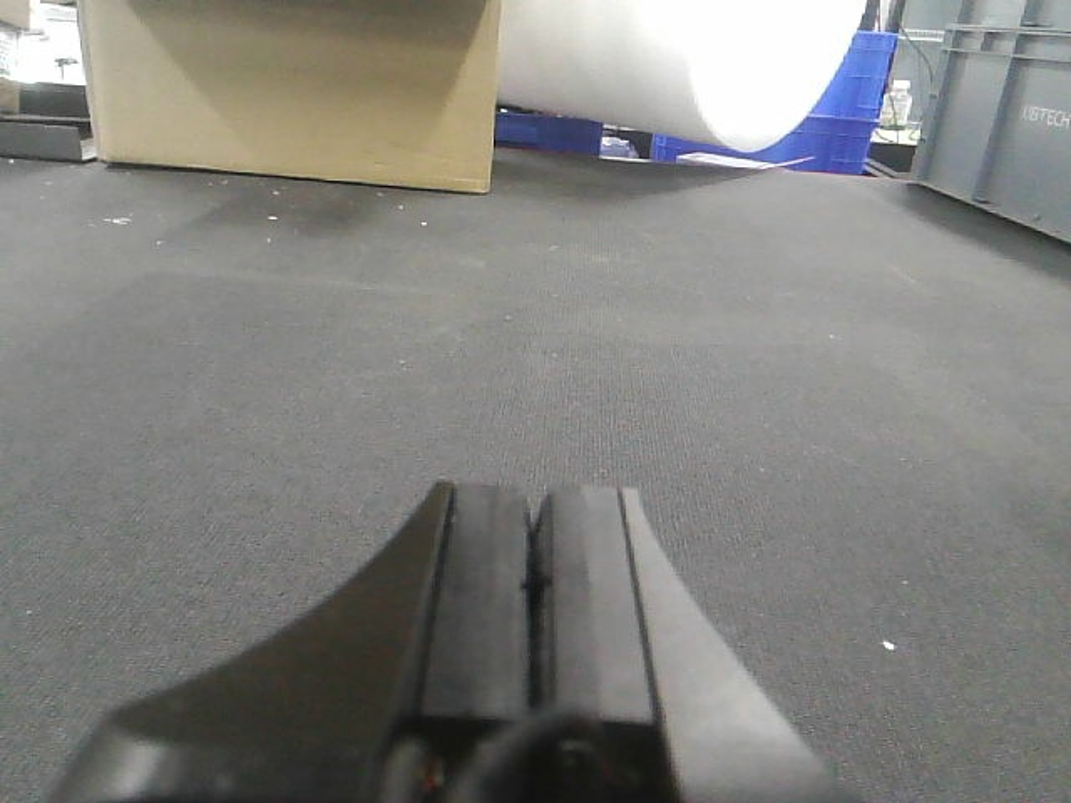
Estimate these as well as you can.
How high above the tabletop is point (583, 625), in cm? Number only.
15.1
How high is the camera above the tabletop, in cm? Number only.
20.8
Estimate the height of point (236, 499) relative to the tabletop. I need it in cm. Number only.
0.0
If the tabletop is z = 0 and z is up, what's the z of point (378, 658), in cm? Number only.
15.5
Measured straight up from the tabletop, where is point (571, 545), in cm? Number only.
15.1
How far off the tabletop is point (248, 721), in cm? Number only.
15.8
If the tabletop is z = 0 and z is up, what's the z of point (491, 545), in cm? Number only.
15.0
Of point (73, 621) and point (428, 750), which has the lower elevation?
point (73, 621)
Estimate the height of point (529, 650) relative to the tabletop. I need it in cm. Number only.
15.0
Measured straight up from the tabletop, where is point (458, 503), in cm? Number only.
14.9
